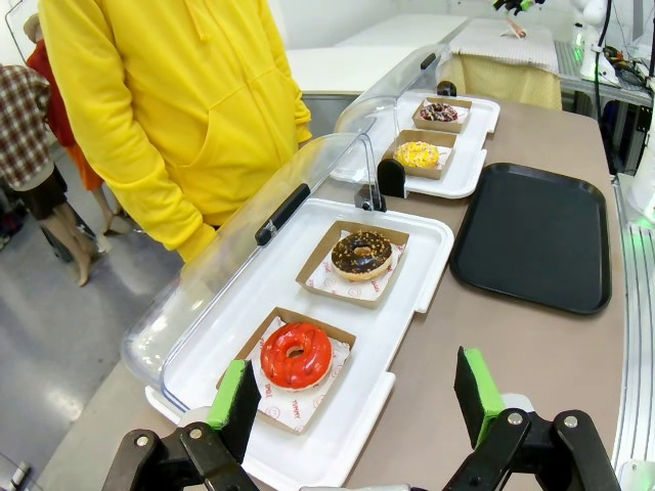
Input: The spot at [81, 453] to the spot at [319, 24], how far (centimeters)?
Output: Just about 256.5 centimeters.
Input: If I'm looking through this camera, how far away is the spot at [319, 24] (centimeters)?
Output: Looks like 185.2 centimeters.
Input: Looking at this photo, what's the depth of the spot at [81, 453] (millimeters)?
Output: I'd say 1267 millimeters.
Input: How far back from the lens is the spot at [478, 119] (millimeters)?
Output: The depth is 870 millimeters.
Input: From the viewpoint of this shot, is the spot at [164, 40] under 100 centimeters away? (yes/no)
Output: Yes.
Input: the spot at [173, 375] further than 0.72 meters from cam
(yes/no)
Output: No.
